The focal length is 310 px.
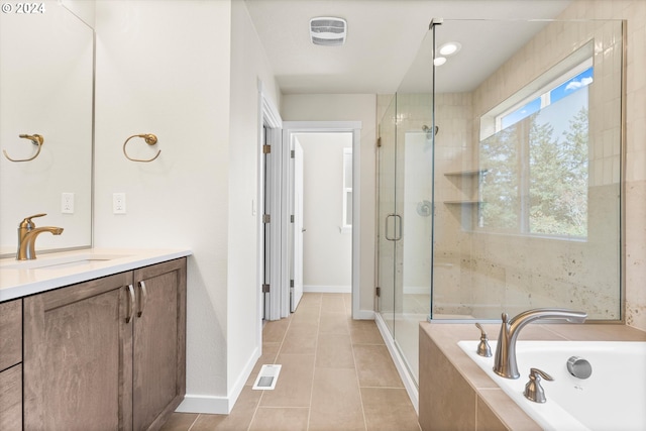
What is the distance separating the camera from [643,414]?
1.17 metres

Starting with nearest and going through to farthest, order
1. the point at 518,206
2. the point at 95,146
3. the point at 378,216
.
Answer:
the point at 95,146 → the point at 518,206 → the point at 378,216

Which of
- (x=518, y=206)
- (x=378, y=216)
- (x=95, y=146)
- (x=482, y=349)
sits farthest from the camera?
(x=378, y=216)

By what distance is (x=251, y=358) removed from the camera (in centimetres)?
211

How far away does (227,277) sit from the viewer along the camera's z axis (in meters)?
1.63

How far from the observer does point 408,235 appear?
2.28 meters

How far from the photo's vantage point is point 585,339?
1.37 meters

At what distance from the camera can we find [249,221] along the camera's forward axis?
205 cm

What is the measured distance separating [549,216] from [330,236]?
2.96m

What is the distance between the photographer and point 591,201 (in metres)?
1.66

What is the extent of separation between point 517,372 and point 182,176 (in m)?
1.69

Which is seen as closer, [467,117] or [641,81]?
[641,81]

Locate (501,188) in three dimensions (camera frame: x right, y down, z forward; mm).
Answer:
(1358, -208, 2361)

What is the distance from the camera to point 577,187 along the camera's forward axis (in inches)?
68.5

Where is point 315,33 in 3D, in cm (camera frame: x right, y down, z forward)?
(-5, -130, 221)

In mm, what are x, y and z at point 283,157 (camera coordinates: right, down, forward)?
(-403, -582, 3135)

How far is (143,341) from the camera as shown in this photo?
128 centimetres

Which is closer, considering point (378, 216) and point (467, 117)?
point (467, 117)

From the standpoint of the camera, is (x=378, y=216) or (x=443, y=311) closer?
(x=443, y=311)

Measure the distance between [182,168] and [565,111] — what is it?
2.21 m

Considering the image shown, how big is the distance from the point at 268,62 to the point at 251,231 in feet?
4.90

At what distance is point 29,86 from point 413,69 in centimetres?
220

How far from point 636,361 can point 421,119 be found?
61.1 inches
